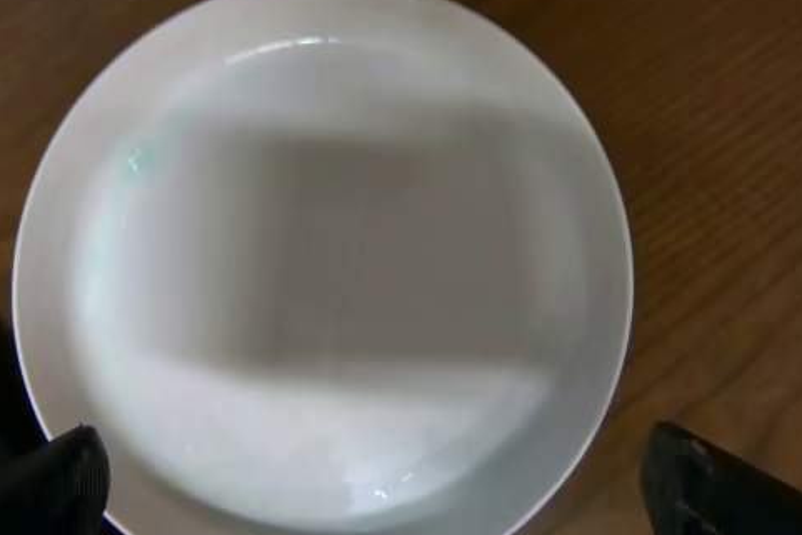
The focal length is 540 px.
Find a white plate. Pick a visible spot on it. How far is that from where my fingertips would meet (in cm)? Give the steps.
Where the fingertips would meet: at (362, 471), depth: about 9.5 cm
White plate: at (322, 274), depth: about 18.8 cm
Forward = object depth - fingertip depth = 18.8 - 9.5 = 9.3 cm
Right of the fingertips: about -1.4 cm
Down from the fingertips: about -3.4 cm
Distance = sqrt(forward^2 + right^2 + down^2) = sqrt(9.3^2 + (-1.4)^2 + (-3.4)^2) = 10.0 cm
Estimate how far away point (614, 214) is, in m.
0.164
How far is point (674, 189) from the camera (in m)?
0.181
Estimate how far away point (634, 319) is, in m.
0.176
